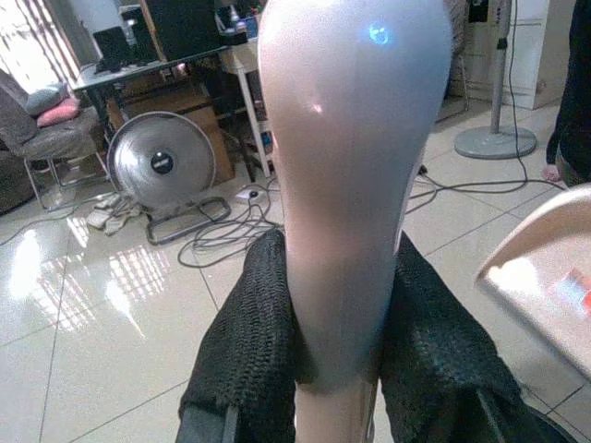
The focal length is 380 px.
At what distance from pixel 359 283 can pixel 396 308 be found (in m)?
0.01

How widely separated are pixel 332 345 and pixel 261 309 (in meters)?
0.02

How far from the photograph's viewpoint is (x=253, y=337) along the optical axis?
0.06m

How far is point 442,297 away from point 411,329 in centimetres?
1.0

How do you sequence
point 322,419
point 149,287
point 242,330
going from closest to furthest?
point 242,330
point 322,419
point 149,287

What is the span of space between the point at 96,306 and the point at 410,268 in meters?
1.47

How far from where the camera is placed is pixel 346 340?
6.7cm

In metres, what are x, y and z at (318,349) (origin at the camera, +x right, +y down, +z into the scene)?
(0.003, 0.023, 0.069)

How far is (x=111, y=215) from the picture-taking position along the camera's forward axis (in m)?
1.79

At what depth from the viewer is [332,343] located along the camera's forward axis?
6.8 centimetres

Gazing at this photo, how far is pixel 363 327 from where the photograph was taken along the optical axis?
2.62 inches

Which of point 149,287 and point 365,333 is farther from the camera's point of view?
point 149,287

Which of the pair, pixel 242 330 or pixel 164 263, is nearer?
pixel 242 330

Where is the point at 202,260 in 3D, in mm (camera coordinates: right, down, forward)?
(-368, 145, 1409)

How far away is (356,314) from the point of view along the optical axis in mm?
64

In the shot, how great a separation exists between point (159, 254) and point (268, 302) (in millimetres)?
1554

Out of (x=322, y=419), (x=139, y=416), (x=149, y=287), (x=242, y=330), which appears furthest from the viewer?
(x=149, y=287)

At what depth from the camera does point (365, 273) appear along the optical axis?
6.1 cm

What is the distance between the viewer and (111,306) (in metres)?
1.29

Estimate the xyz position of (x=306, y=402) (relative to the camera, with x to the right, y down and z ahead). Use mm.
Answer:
(1, 39, 80)

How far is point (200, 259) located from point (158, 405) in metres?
0.58

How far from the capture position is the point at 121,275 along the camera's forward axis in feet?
4.70

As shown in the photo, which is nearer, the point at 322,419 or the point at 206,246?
the point at 322,419
